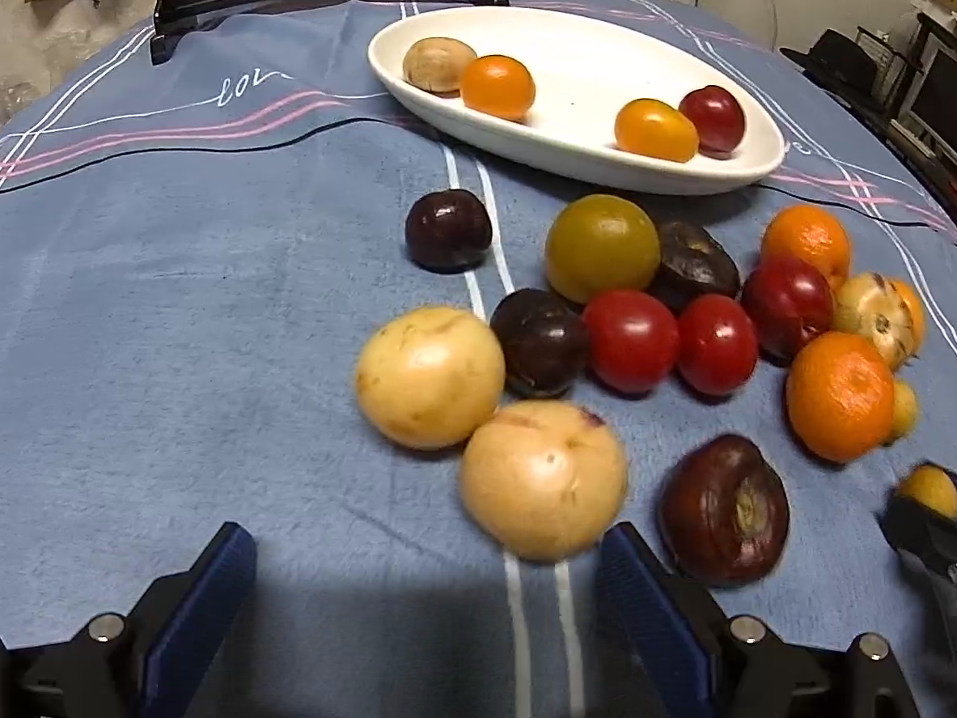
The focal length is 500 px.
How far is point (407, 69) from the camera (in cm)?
24.0
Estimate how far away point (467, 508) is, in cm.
11.8
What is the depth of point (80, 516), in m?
0.120
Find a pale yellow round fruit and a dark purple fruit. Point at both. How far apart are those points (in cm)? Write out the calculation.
Pale yellow round fruit: pixel (544, 471), depth ≈ 10.6 cm
Dark purple fruit: pixel (450, 230), depth ≈ 16.5 cm
Offset across the image ≈ 7.5 cm
Depth offset = 16.5 − 10.6 = 5.9 cm
Straight-line distance = √(offset across the image² + depth offset²) = √(7.5² + 5.9²) = 9.5 cm
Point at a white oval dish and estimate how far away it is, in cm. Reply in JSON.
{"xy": [589, 65], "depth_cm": 29.5}
